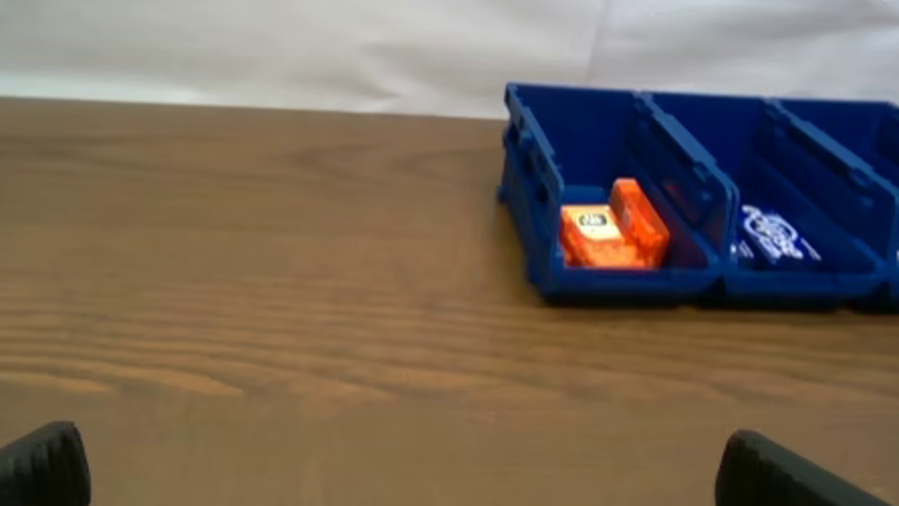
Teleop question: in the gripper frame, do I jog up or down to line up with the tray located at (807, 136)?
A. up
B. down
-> B
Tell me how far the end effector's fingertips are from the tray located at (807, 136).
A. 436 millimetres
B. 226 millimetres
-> A
